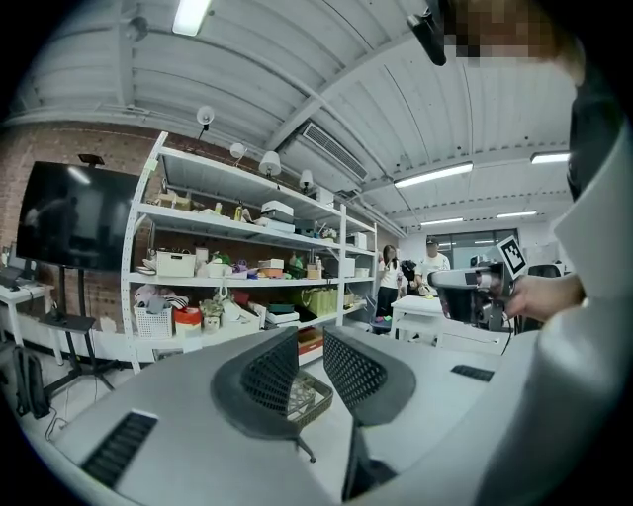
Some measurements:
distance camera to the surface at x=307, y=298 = 1.6 m.
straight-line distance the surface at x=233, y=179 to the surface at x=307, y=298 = 1.4 m.
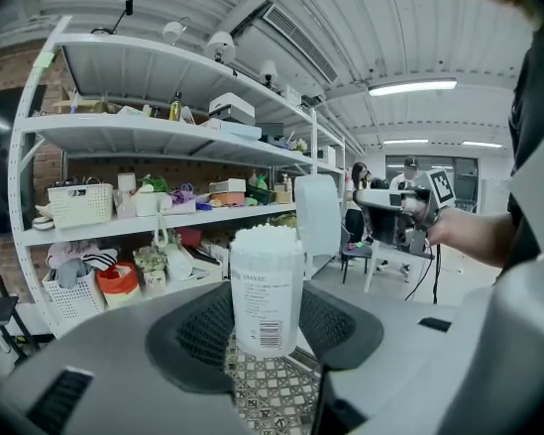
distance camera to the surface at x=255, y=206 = 0.9 m.
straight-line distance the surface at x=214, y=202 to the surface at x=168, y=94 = 0.9 m.
